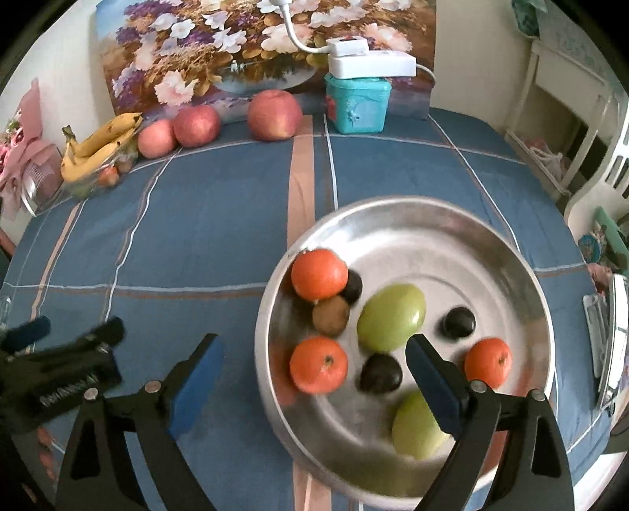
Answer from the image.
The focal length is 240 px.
### What's the distance to the spot at pixel (238, 446) from the camera position?
I'd estimate 12.9 cm.

### What distance is the spot at pixel (108, 222) from the camera at?
Estimated at 24.4 cm.

### dist the spot at pixel (108, 222) to the spot at pixel (384, 192)?
I get 36.5 cm.

### The spot at pixel (384, 192) is how far from the camera?
The depth is 23.3 cm.

### Which of the spot at pixel (434, 327) or the spot at pixel (285, 199) is the shorter distance from the camera?
The spot at pixel (434, 327) is nearer.

### What's the depth to the spot at pixel (367, 456)?
Estimated at 12.1 cm.

### What is the true 3D distance from the spot at pixel (488, 275) to the spot at pixel (367, 456)?
Approximately 18.1 cm.

### I need the actual distance from the spot at pixel (434, 327) to the spot at pixel (238, 446), not the on-screen one.
Roughly 17.1 cm.

